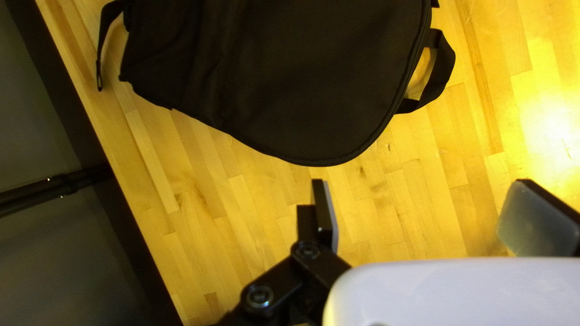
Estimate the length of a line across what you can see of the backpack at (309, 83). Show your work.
True span ≈ 55.8 cm
Edges: (97, 83), (446, 83)
Span in pixels = 446 − 97 = 349 px
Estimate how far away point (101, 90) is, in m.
0.552
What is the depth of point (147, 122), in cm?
55.7
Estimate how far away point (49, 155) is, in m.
0.652
